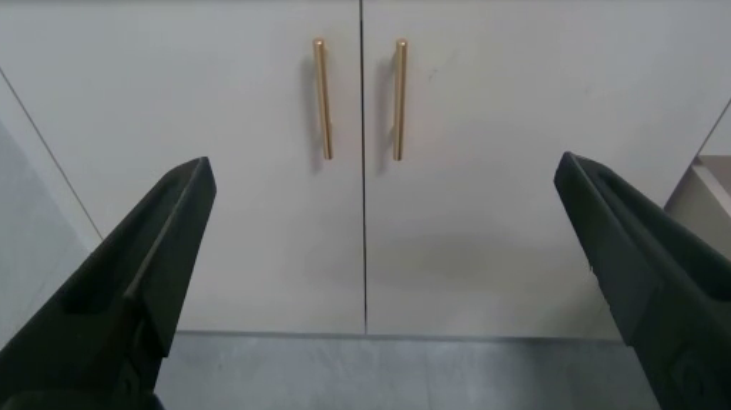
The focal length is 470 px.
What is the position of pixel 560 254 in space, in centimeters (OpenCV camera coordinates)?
(27.8, 7.0, 67.8)

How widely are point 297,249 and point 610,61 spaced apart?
1.459 ft

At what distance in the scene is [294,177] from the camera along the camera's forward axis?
0.56 metres

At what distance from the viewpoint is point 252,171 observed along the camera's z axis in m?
0.56

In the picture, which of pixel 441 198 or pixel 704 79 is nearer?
pixel 704 79

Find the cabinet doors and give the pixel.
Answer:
(362, 143)

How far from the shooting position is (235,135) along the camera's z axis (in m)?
0.52

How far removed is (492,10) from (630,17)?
0.13 m

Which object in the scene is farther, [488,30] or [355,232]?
[355,232]

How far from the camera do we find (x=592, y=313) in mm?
795

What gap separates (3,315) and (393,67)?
0.52 meters

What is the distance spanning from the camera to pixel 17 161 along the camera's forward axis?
0.52 meters

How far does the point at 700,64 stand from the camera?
0.46 meters

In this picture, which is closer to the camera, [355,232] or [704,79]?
[704,79]

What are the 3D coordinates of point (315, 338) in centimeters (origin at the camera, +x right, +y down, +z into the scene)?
(-10.2, 26.7, 94.5)

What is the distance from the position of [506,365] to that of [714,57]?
0.65 metres

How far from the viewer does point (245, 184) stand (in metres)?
0.57

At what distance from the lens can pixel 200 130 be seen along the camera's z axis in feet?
1.68
